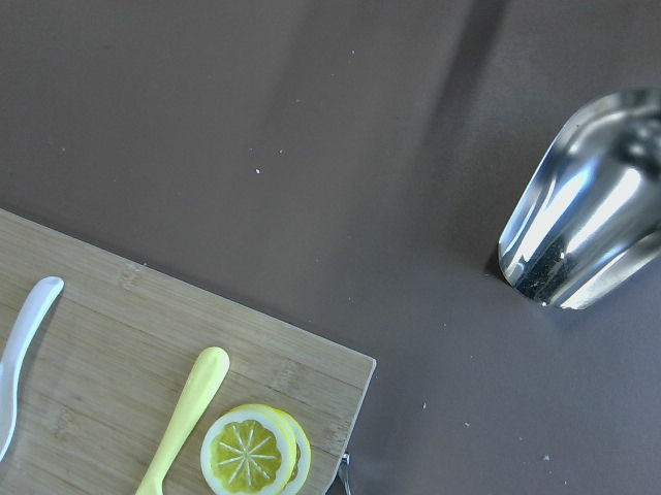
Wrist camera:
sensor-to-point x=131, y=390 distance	32.9 centimeters.
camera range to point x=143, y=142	38.0 centimeters.
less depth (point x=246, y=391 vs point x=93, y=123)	Point x=246, y=391.
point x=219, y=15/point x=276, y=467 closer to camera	Point x=276, y=467.
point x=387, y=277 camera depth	33.3 centimeters.
